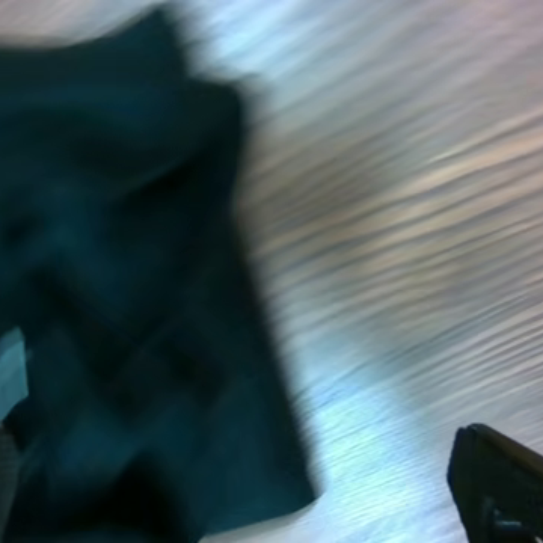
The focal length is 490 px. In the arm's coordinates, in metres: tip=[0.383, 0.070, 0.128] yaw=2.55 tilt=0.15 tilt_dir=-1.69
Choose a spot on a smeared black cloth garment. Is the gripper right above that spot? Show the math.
Smeared black cloth garment: at (47, 160)
Where the gripper would land: (254, 258)
Error right in the picture ≈ -0.094 m
Error up in the picture ≈ 0.044 m
Picture right, in the arm's axes = (cos(yaw), sin(yaw)) = (cos(2.55), sin(2.55)) = (-0.830, 0.558)
Picture up, in the arm's axes = (-sin(yaw), cos(yaw)) = (-0.558, -0.830)
Move = error right × picture right + error up × picture up = -0.094 × (-0.830, 0.558) + 0.044 × (-0.558, -0.830) = (0.053, -0.089) m
Goal = tip + move = (0.383, 0.070) + (0.053, -0.089) = (0.436, -0.019) m
Distance to move = √(0.053² + (-0.089)²) = 0.104 m
Lined up (within 0.02 m)? 0.104 ≥ 0.02, so no
